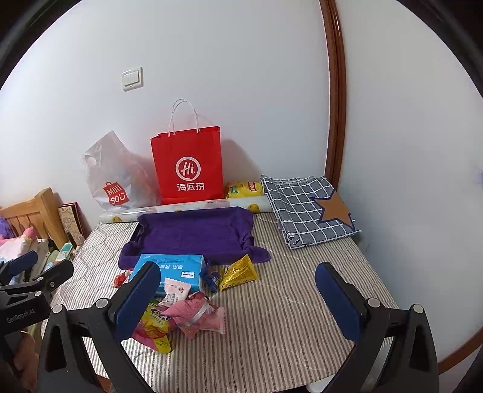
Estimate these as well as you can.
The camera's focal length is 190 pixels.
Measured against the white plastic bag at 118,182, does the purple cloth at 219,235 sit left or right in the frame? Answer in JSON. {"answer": "right"}
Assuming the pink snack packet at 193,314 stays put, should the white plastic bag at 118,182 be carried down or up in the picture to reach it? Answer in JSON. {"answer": "down"}
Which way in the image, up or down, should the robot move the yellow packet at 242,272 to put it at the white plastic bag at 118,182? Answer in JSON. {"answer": "up"}
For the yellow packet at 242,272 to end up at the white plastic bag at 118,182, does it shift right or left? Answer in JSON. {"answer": "left"}
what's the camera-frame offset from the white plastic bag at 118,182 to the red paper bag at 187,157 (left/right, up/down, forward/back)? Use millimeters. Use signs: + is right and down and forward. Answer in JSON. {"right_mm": 242, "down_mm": -73, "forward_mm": 34}
